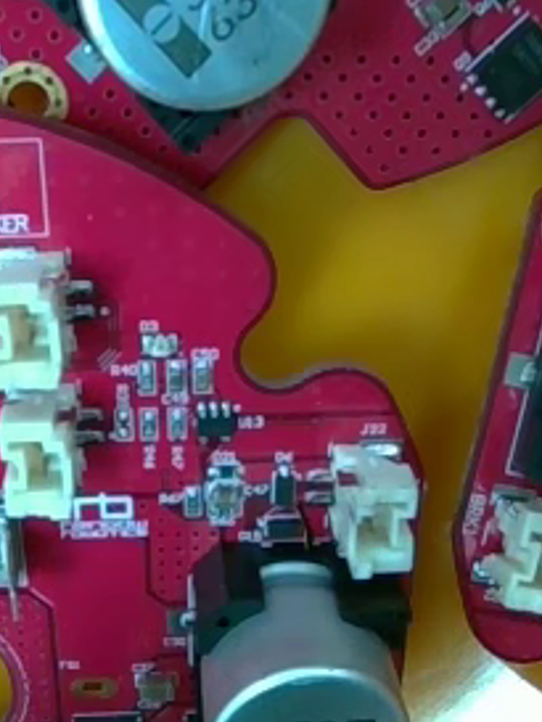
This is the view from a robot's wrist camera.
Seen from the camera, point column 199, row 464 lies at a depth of 9 cm.
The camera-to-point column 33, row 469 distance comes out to 8 cm.
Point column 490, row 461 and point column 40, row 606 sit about 4 cm from each other.
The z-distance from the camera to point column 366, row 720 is 8 cm.
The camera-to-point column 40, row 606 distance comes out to 9 cm.
